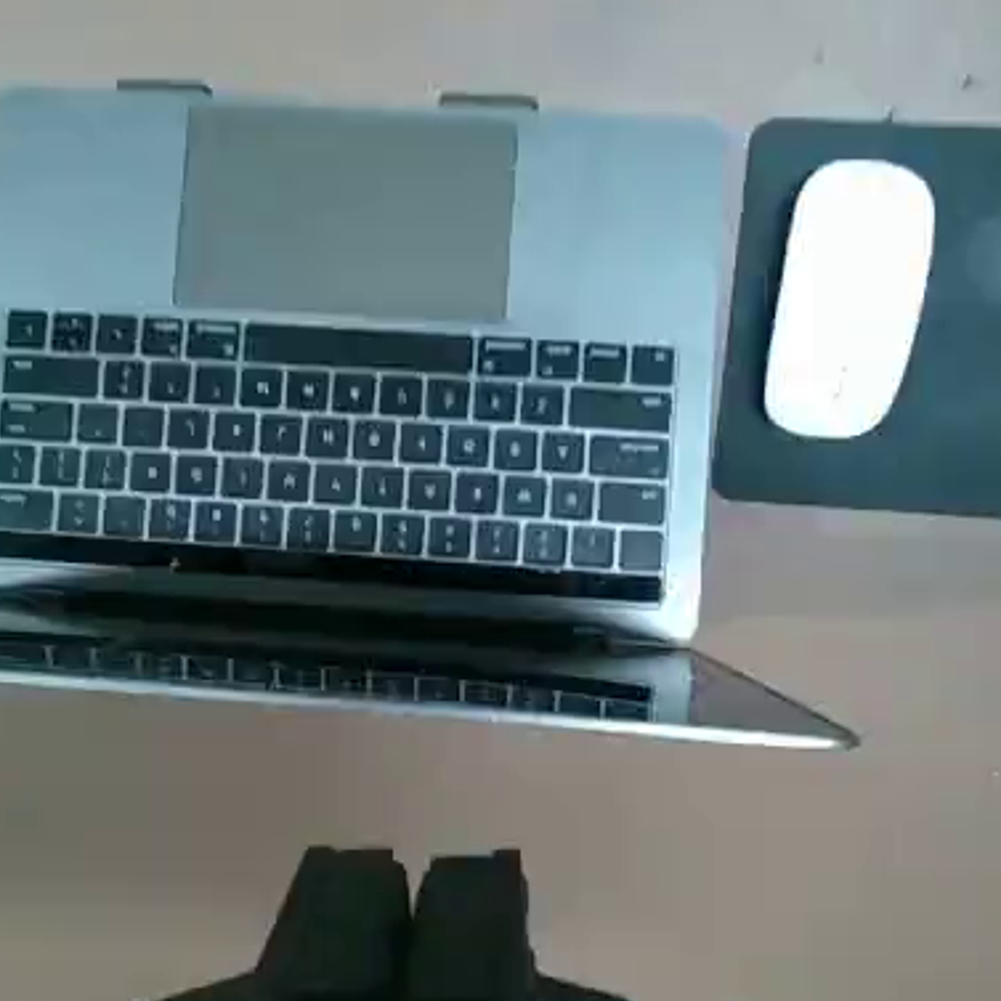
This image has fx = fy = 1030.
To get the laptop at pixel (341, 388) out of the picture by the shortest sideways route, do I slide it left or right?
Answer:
left
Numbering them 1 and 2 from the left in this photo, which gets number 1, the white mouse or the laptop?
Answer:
the laptop
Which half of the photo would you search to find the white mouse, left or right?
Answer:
right
